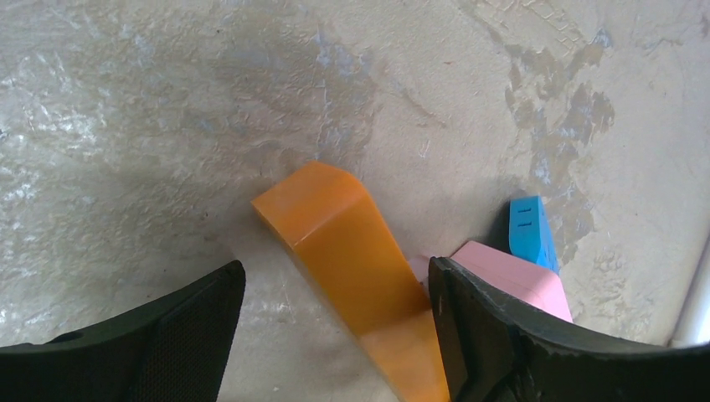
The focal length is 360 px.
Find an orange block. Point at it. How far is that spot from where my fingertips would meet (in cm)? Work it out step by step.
Where the fingertips would meet: pixel (341, 263), depth ≈ 14.8 cm
Orange block: pixel (316, 208), depth ≈ 11.7 cm
Forward = object depth − fingertip depth = 11.7 − 14.8 = -3.1 cm
Right of the fingertips ≈ -0.6 cm
Down from the fingertips ≈ -2.3 cm
Total distance = √(forward² + right² + down²) = √((-3.1)² + (-0.6)² + (-2.3)²) = 3.9 cm
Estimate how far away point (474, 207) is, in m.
0.215
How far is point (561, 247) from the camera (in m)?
0.271
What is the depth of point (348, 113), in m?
0.161
